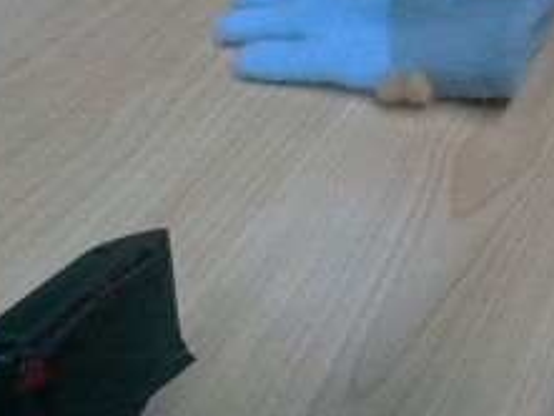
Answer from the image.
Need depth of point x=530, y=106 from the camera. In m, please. About 0.170 m.
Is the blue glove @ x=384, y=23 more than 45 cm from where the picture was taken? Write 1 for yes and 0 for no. 0
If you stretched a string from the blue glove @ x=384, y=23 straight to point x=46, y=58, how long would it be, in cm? About 14.2 cm.
